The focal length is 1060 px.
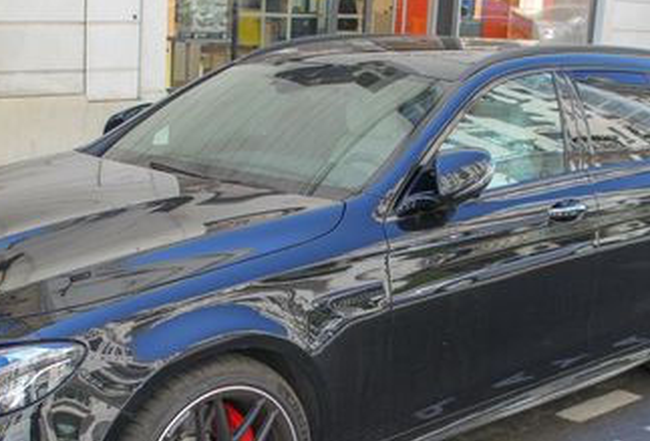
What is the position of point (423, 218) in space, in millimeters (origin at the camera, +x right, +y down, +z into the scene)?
(340, -5, 3697)

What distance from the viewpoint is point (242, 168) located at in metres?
3.97

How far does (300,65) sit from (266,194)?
40.2 inches

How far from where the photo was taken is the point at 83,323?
2.83m

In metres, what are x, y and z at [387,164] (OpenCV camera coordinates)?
(0.22, -0.19, 3.73)

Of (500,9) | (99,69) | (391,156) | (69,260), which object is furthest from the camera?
(500,9)

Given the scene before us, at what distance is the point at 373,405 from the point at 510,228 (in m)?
0.91

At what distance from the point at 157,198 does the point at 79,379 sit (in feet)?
3.26

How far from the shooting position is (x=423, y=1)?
1247 cm

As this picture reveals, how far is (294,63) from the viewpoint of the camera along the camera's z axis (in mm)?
4573

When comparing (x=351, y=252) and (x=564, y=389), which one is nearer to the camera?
(x=351, y=252)

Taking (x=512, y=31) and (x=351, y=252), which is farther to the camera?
(x=512, y=31)

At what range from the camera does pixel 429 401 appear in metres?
3.76

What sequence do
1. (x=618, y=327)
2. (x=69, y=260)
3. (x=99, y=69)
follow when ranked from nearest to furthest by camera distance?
(x=69, y=260) → (x=618, y=327) → (x=99, y=69)

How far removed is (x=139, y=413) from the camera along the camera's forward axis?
2899mm

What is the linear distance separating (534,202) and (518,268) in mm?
298

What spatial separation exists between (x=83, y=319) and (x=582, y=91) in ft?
8.35

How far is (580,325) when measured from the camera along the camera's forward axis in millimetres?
4365

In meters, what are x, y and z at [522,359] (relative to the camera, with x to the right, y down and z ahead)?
(0.76, 0.54, 4.11)

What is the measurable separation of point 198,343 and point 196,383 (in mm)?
119

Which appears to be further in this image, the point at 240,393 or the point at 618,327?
the point at 618,327

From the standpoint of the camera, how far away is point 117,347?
9.35ft

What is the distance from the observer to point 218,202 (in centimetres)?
359
